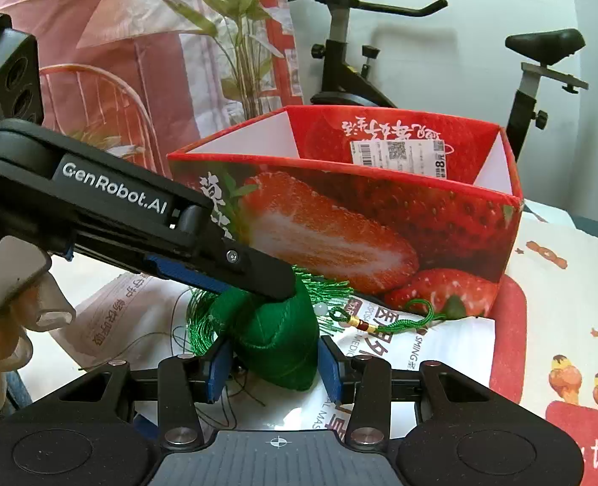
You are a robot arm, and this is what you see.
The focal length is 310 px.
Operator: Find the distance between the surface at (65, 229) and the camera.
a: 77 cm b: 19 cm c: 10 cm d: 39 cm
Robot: c
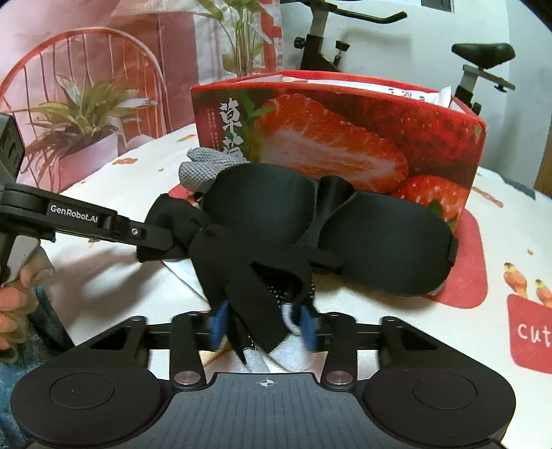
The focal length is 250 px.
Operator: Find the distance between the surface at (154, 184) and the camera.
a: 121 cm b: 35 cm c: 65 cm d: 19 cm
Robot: b
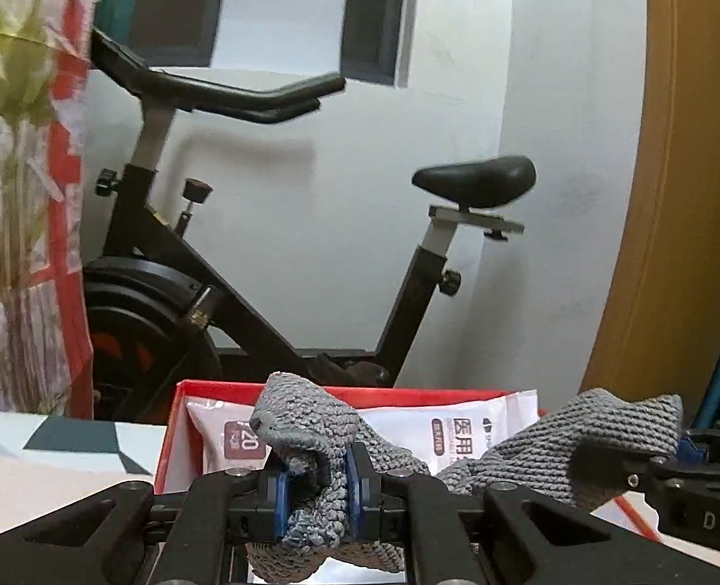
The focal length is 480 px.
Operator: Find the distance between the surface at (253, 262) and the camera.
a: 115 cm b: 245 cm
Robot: a
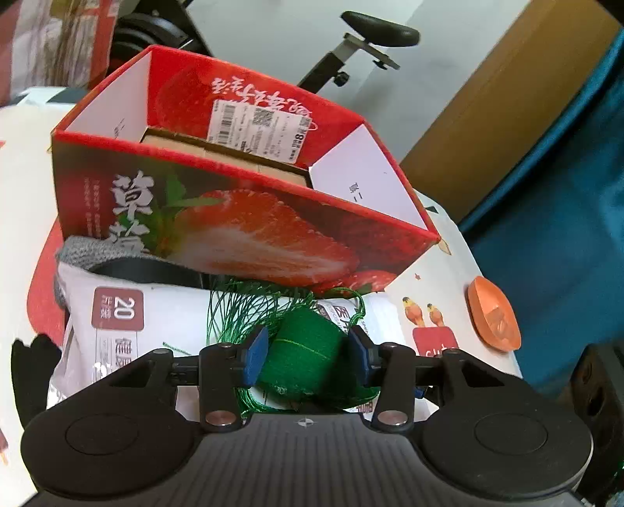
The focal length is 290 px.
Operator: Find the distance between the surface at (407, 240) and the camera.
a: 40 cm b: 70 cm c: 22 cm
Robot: c
